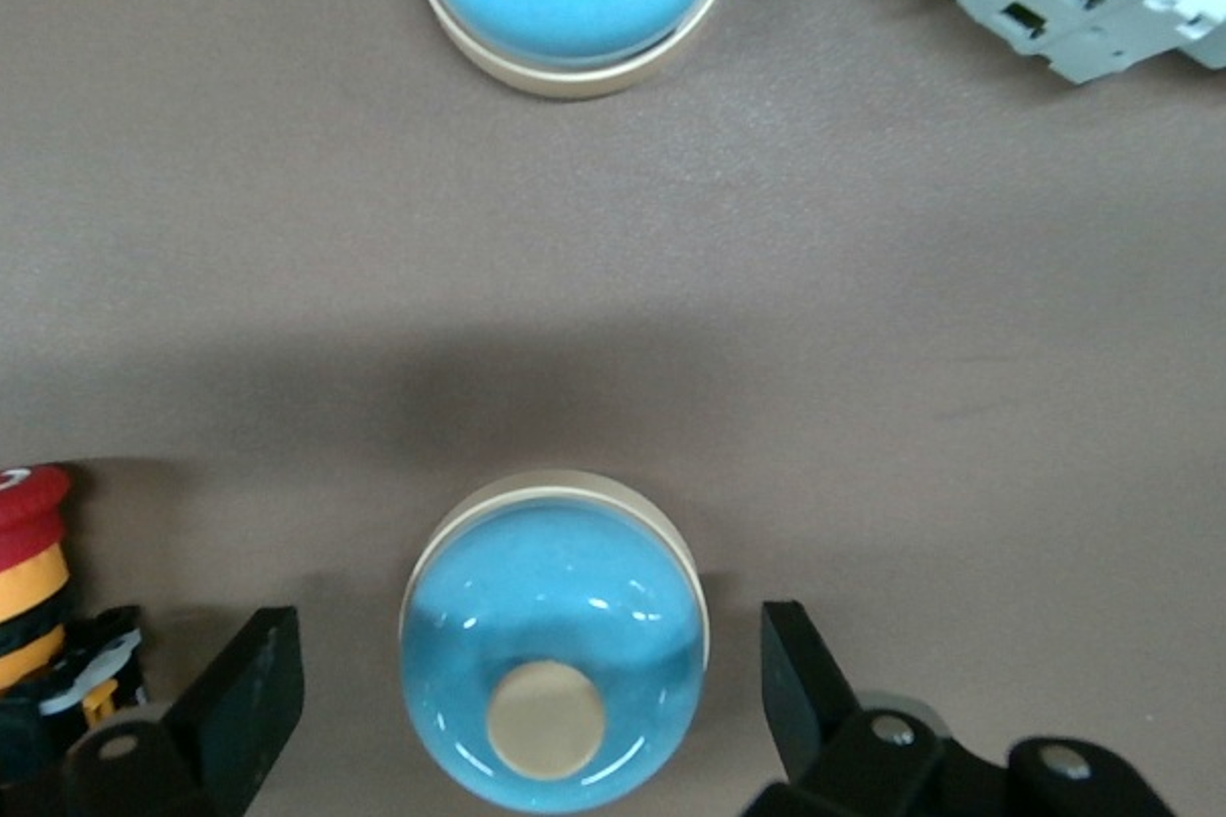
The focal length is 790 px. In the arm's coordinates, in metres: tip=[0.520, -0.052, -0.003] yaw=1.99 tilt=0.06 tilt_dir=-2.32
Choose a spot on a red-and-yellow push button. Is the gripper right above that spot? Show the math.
Red-and-yellow push button: pixel (1, 582)
Going straight down, the gripper lands at: (530, 619)
Gap right in the picture ≈ -0.096 m
Gap up in the picture ≈ 0.015 m
Picture right, in the arm's axes = (cos(yaw), sin(yaw)) = (cos(1.99), sin(1.99)) = (-0.407, 0.913)
Picture up, in the arm's axes = (-sin(yaw), cos(yaw)) = (-0.913, -0.407)
Move = gap right · picture right + gap up · picture up = -0.096 · (-0.407, 0.913) + 0.015 · (-0.913, -0.407) = (0.025, -0.094) m
Goal = tip + move = (0.520, -0.052) + (0.025, -0.094) = (0.545, -0.146) m
Length of the move = √(0.025² + (-0.094)²) = 0.097 m
Lined up (within 0.02 m)? 0.097 ≥ 0.02, so no
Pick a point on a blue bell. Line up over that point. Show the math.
Blue bell: pixel (552, 655)
Going straight down, the gripper lands at: (530, 619)
Gap right in the picture ≈ 0.006 m
Gap up in the picture ≈ 0.006 m, after correcting for the viewing angle (in raw pixels, the point is below the landing spot)
Picture right, in the arm's axes = (cos(yaw), sin(yaw)) = (cos(1.99), sin(1.99)) = (-0.407, 0.913)
Picture up, in the arm's axes = (-sin(yaw), cos(yaw)) = (-0.913, -0.407)
Move = gap right · picture right + gap up · picture up = 0.006 · (-0.407, 0.913) + 0.006 · (-0.913, -0.407) = (-0.008, 0.003) m
Goal = tip + move = (0.520, -0.052) + (-0.008, 0.003) = (0.512, -0.049) m
Length of the move = √((-0.008)² + 0.003²) = 0.009 m
Already lined up (within 0.02 m)? 0.009 < 0.02, so yes
